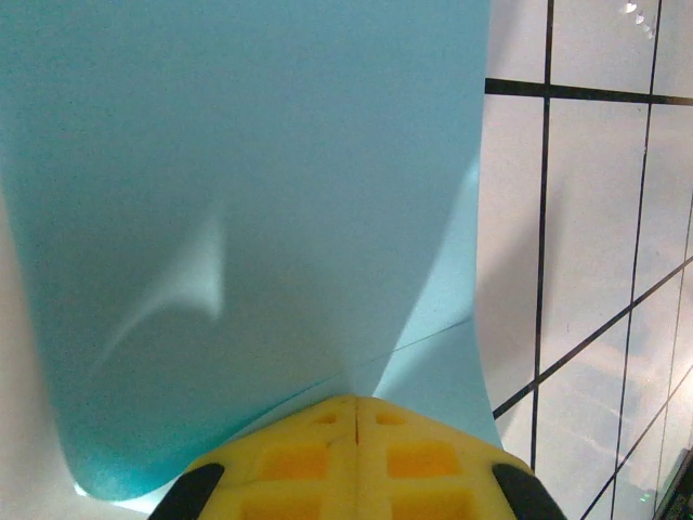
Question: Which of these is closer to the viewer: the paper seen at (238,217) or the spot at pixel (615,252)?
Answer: paper seen at (238,217)

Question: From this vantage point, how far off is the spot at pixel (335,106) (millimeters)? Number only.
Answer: 81

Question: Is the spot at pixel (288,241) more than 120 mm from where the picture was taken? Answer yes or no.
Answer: no

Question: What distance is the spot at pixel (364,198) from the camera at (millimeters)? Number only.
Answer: 89

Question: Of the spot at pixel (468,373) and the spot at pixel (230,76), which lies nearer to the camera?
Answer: spot at pixel (230,76)

